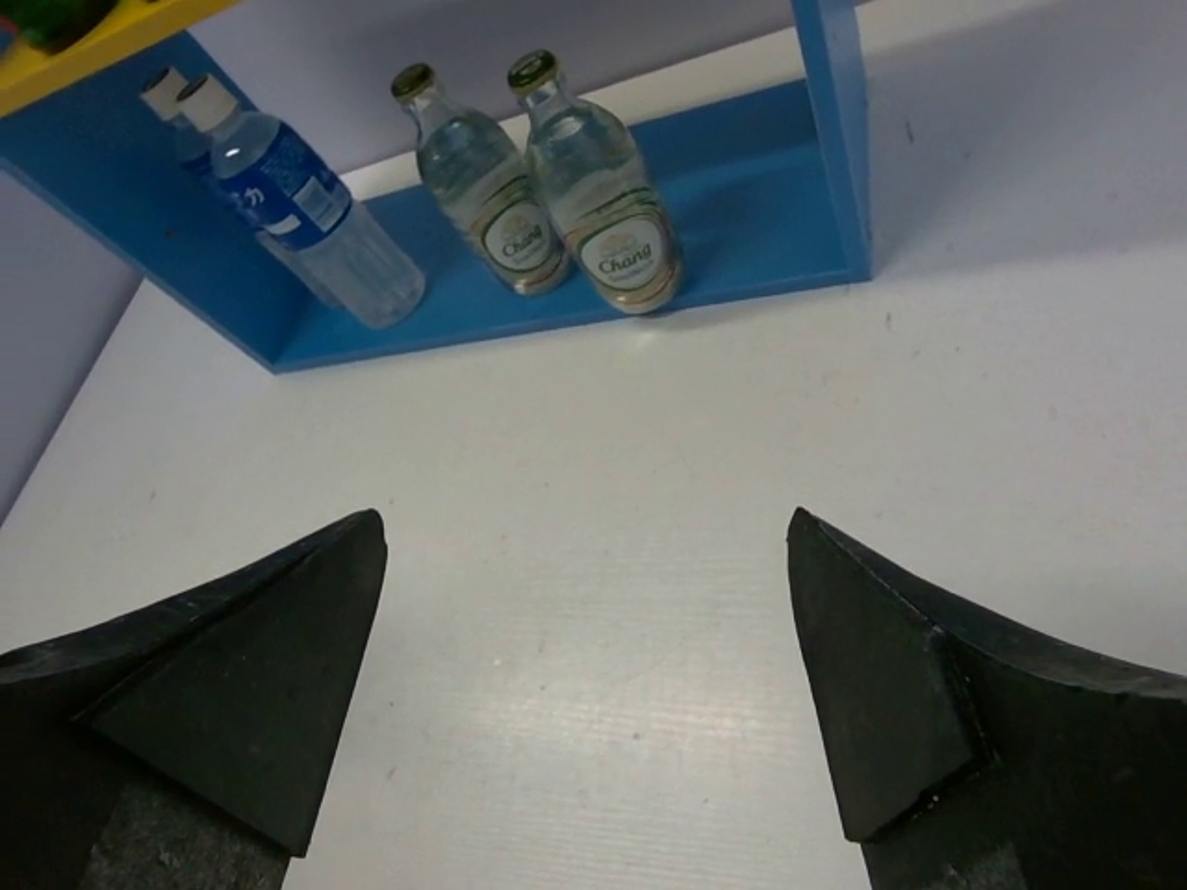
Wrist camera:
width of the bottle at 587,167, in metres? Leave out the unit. 0.060
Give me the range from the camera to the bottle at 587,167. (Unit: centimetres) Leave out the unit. 39.9
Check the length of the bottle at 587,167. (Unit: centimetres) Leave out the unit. 16.6
